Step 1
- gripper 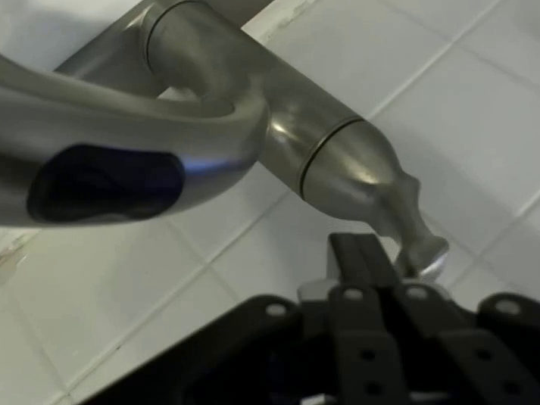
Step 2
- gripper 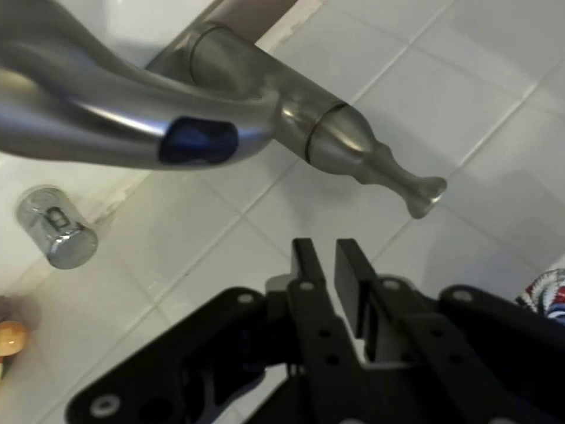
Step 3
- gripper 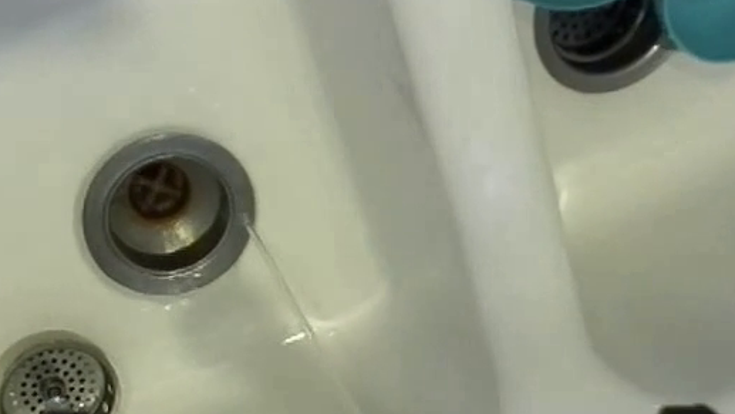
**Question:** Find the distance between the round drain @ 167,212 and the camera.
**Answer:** about 674 mm

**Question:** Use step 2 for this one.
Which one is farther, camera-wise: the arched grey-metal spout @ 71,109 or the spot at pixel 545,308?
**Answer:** the spot at pixel 545,308

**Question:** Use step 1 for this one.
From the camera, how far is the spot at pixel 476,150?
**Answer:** about 339 mm

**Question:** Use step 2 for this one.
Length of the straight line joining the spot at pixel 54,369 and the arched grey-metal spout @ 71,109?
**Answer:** about 331 mm

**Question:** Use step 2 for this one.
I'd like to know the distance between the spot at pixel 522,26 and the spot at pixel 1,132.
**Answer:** about 417 mm

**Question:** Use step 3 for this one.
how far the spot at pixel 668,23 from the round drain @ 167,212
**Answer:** about 332 mm

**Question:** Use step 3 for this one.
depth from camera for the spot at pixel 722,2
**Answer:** about 720 mm

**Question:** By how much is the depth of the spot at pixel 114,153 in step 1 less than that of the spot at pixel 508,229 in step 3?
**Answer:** 434 mm

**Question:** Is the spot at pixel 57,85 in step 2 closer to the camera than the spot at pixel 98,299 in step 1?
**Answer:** yes

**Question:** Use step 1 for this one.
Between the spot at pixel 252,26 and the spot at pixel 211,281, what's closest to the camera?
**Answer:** the spot at pixel 211,281

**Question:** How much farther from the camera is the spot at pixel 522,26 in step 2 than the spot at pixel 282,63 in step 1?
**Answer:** 88 mm

